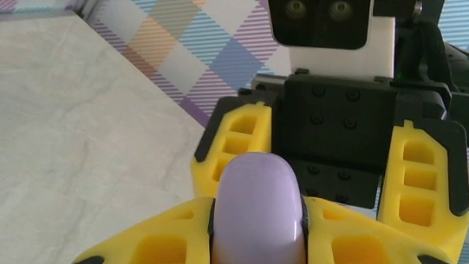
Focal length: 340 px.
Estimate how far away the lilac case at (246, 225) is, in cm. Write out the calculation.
Physical size ~ 1.9 cm
Opposite edges: (213, 225), (303, 225)
Apparent size = 303 - 213 = 90 px
Depth = focal length * physical size / apparent size = 340 * 1.9 / 90 = 7.2 cm
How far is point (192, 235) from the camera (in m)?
0.07
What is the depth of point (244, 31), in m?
0.71
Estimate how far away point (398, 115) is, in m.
0.14
